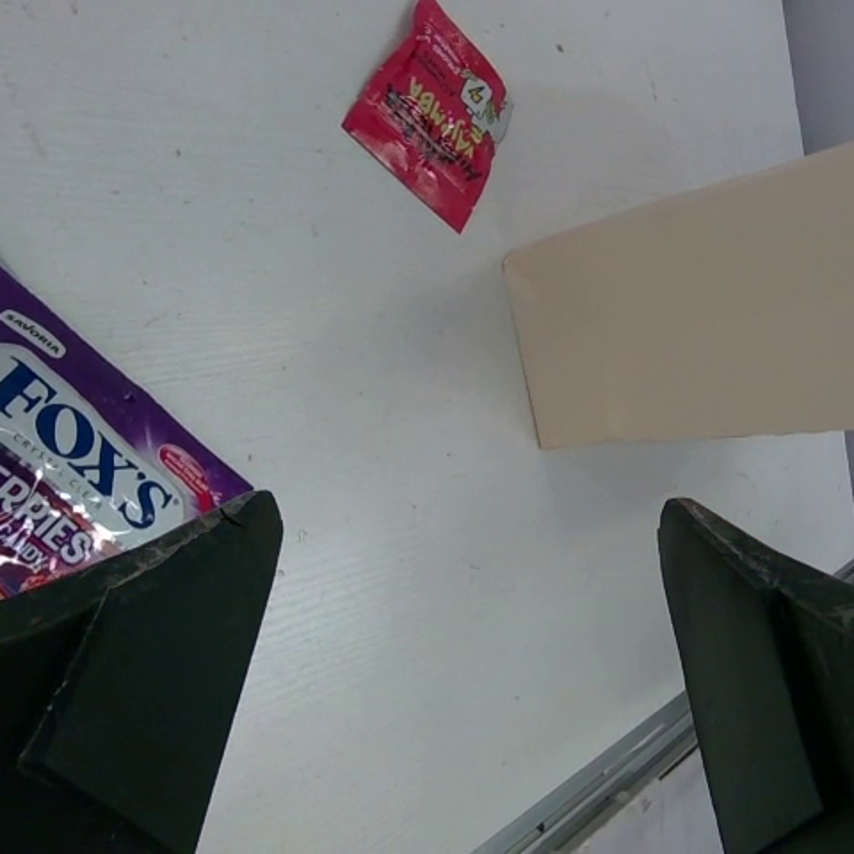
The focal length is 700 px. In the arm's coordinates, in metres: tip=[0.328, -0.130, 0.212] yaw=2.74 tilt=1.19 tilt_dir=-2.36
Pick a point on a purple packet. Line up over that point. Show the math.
Purple packet: pixel (63, 470)
Where the gripper would land: (163, 523)
Offset right in the picture: about -0.045 m
Offset up in the picture: about 0.017 m
Picture right, in the arm's axes = (cos(yaw), sin(yaw)) = (cos(2.74), sin(2.74)) = (-0.920, 0.391)
Picture up, in the arm's axes = (-sin(yaw), cos(yaw)) = (-0.391, -0.920)
Move = offset right * picture right + offset up * picture up = -0.045 * (-0.920, 0.391) + 0.017 * (-0.391, -0.920) = (0.035, -0.033) m
New position = tip + move = (0.328, -0.130) + (0.035, -0.033) = (0.363, -0.163) m
Length of the move = sqrt(0.035^2 + (-0.033)^2) = 0.048 m
Already lined up (within 0.02 m)? 0.048 >= 0.02, so no
